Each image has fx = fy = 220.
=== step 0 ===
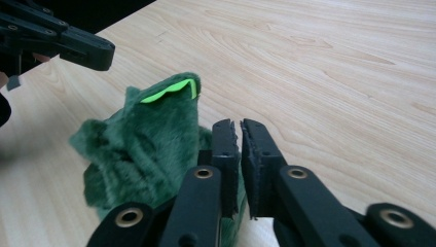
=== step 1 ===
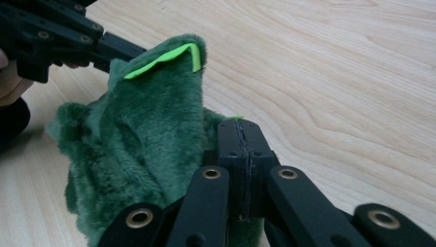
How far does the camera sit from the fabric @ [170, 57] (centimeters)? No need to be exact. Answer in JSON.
{"result_cm": 11}
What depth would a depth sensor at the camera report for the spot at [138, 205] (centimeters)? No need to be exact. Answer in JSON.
{"result_cm": 6}
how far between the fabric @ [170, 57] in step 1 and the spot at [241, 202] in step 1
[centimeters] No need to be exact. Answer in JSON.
{"result_cm": 7}
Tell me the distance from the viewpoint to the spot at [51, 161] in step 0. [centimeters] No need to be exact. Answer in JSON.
{"result_cm": 26}
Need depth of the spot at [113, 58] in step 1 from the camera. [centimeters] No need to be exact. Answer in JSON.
{"result_cm": 16}
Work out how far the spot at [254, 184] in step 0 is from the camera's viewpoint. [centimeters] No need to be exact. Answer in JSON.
{"result_cm": 8}
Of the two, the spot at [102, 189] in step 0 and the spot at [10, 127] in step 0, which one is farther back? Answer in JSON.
{"result": "spot at [10, 127] in step 0"}
